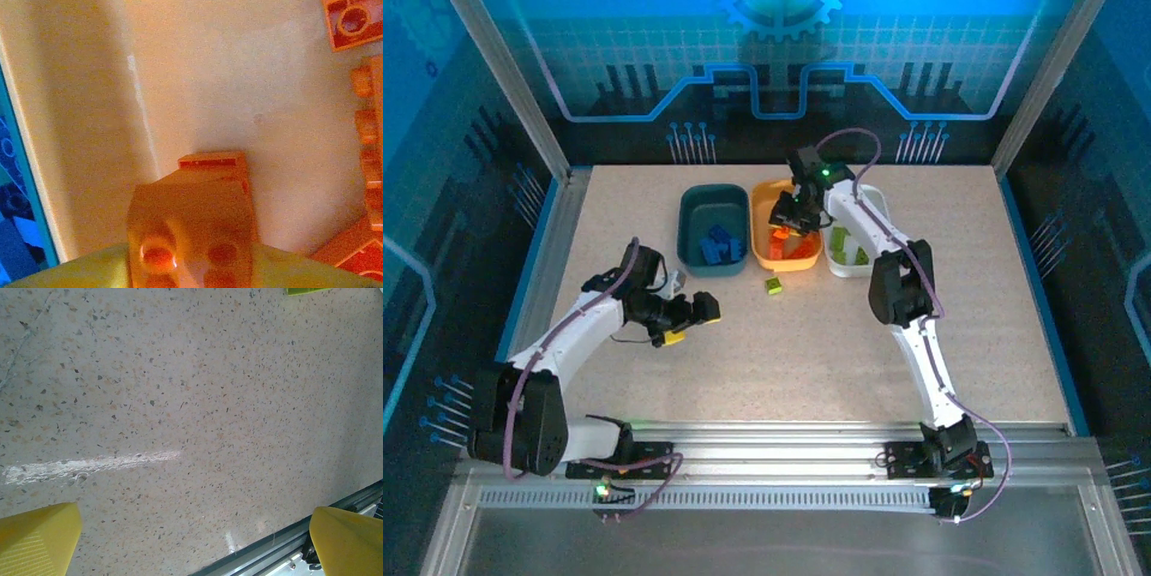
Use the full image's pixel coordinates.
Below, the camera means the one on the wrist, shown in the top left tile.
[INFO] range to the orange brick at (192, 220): 3 inches
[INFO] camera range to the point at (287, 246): 6 inches
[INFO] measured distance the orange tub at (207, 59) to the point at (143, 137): 2 inches
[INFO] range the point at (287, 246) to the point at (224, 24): 4 inches
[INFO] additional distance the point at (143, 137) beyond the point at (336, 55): 2 inches
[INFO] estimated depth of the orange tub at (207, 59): 6 inches
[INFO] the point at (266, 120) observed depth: 5 inches
